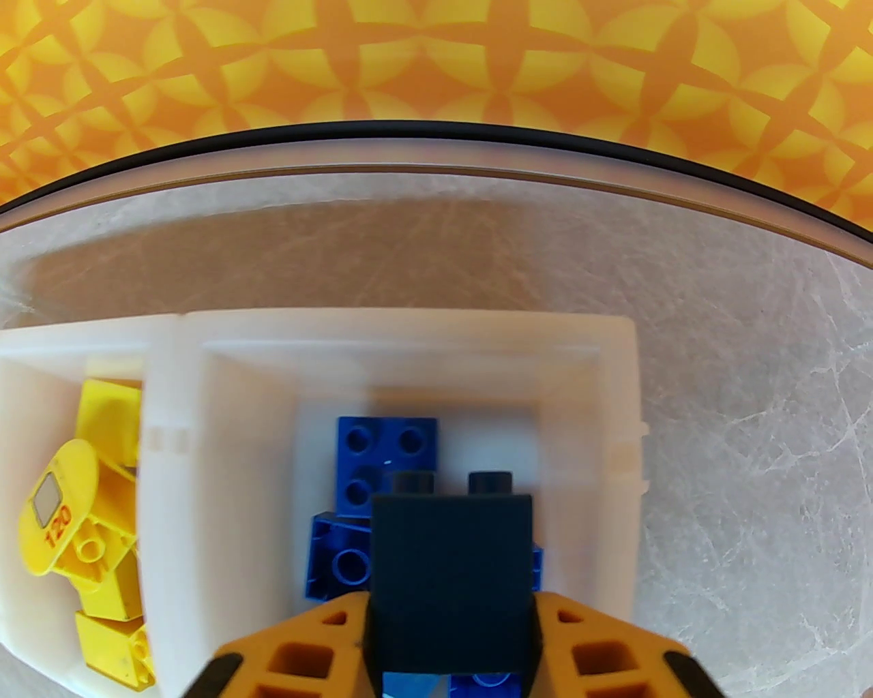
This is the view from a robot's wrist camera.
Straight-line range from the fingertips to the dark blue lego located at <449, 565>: 1.4 centimetres.
